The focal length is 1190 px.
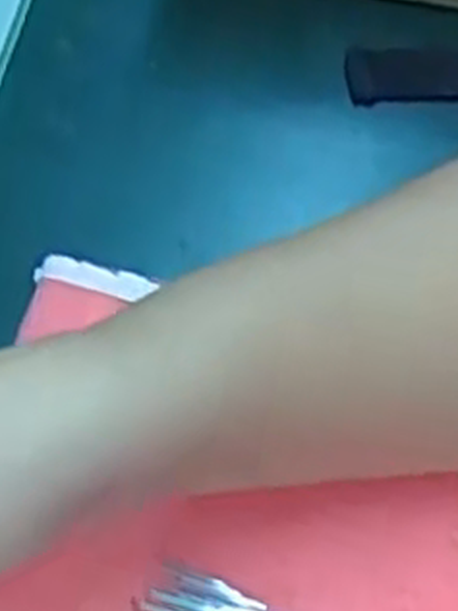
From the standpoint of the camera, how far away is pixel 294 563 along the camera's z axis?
13.41 inches

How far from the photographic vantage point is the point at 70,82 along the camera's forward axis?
45.6 cm

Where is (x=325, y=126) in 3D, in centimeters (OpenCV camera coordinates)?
(3.6, -6.6, 46.1)

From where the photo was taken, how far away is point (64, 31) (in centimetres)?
46.7

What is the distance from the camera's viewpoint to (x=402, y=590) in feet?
1.109

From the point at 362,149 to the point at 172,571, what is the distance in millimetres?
192

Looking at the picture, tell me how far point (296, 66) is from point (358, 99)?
30 mm

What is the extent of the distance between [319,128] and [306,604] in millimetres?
197

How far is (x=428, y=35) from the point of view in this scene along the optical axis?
484mm

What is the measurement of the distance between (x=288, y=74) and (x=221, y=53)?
1.08 inches

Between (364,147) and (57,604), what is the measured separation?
216 mm

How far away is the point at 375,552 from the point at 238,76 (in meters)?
0.207

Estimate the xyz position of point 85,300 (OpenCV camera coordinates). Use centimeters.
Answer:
(-4.7, -0.1, 39.2)

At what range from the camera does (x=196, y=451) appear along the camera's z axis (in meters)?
0.297

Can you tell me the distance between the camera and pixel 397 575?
0.340 m

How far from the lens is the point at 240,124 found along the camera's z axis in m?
0.463

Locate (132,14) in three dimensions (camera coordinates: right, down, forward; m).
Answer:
(-0.037, -0.110, 0.474)

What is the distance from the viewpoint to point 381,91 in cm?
46.3
